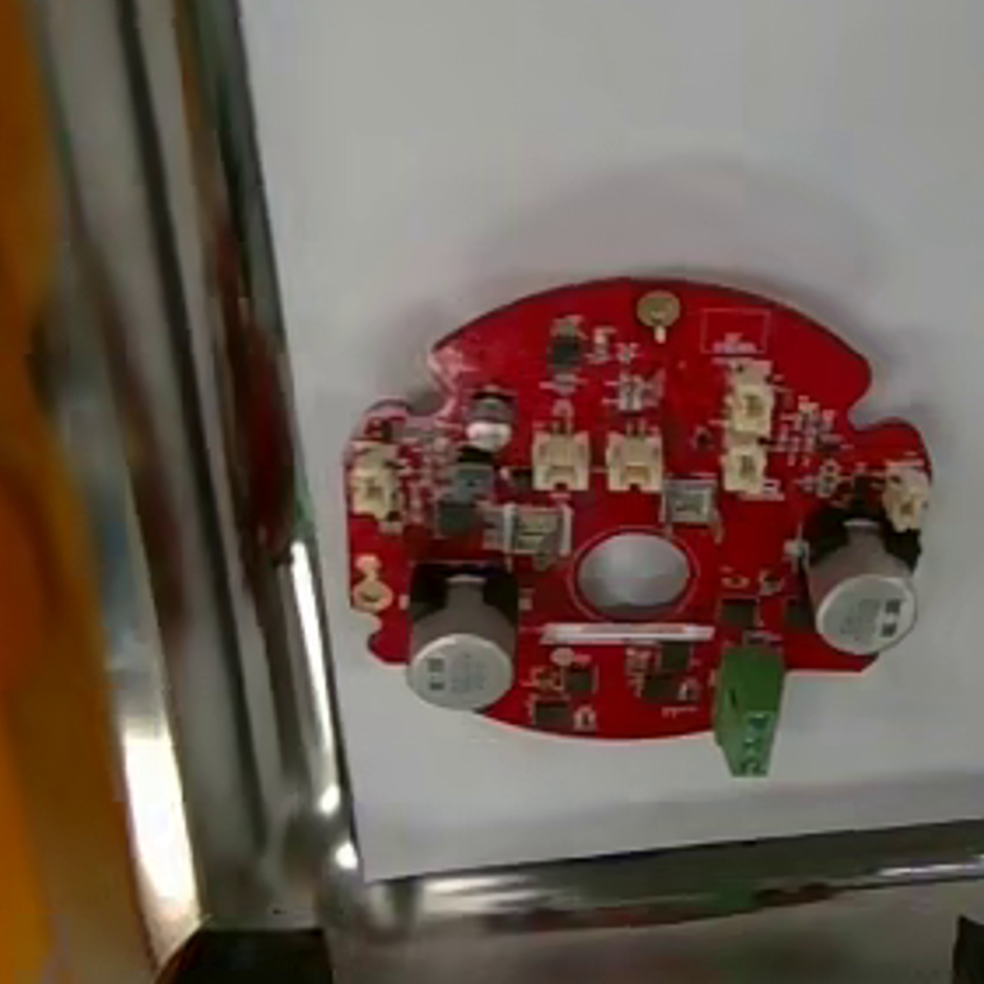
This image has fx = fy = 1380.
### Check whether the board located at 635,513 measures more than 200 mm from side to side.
No.

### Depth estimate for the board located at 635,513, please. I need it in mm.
About 216 mm from the camera.

